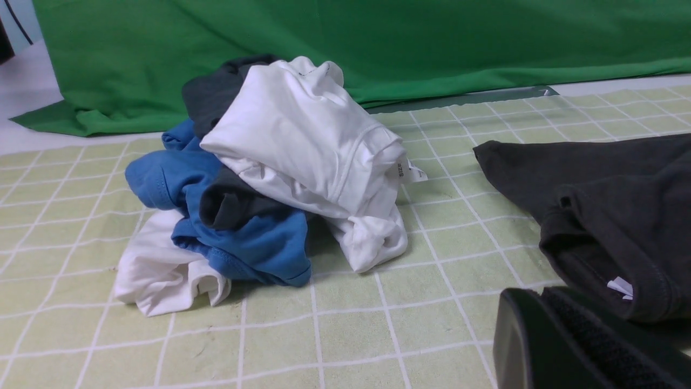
Query: What depth would a depth sensor at the camera report for the surface at (615,248), in centimeters?
Result: 28.9
Query: I want to know how far the surface at (433,244) is from the camera. Give it in centimeters.
Result: 38.1
Query: Need the closer of the surface at (93,306) and the surface at (9,192) to the camera.
Result: surface at (93,306)
Query: Which is the far one, the surface at (274,370) or the surface at (172,143)?
Result: surface at (172,143)
Query: How far off is the surface at (148,329) from whoever took this picture, in centimeters?
Result: 31.9
Query: What is the Euclidean distance between the surface at (172,143) and the surface at (433,244), in centimeters?
Result: 26.6
